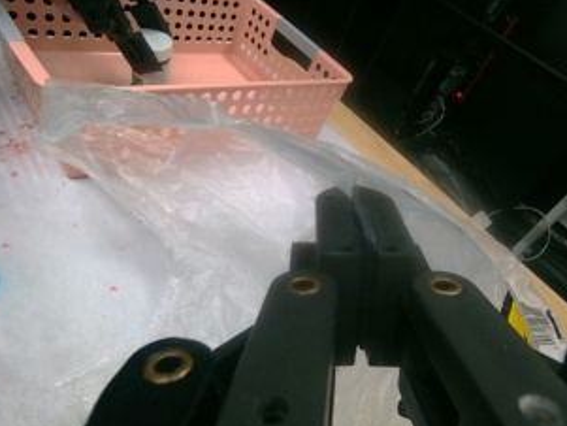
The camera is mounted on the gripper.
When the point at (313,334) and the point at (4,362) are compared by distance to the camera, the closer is the point at (313,334).
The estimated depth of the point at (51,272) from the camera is 0.269m.
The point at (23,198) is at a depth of 0.304m.
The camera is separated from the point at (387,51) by 1.389m.
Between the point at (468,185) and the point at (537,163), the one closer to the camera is the point at (537,163).
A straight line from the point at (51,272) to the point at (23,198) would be 0.070m long.
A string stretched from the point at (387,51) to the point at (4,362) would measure 1.420m.
